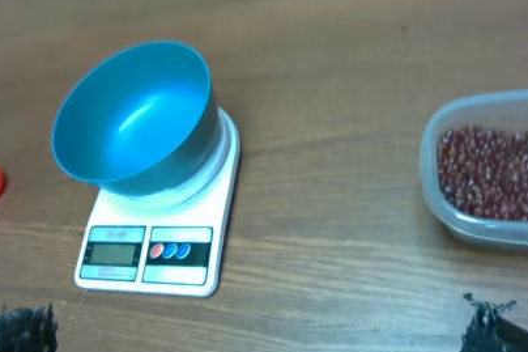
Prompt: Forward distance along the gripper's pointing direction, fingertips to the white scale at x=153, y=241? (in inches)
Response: 10.9 inches

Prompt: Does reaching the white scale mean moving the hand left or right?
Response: left

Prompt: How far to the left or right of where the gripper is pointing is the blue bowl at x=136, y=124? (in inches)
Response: 5.6 inches to the left

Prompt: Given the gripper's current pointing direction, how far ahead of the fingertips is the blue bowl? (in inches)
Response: 15.0 inches

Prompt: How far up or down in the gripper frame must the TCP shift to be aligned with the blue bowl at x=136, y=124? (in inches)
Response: 2.9 inches down

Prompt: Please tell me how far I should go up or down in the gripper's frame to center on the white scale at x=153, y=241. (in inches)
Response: 6.2 inches down

